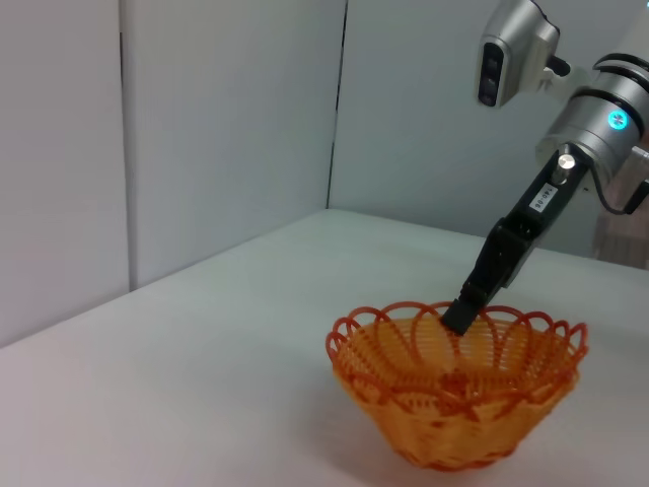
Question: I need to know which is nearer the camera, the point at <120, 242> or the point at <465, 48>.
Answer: The point at <120, 242> is the nearer one.

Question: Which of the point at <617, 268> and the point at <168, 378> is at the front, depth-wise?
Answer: Pretty sure it's the point at <168, 378>.

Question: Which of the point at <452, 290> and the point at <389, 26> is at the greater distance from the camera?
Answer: The point at <389, 26>, I'd say.

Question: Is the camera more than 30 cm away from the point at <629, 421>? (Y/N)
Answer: Y

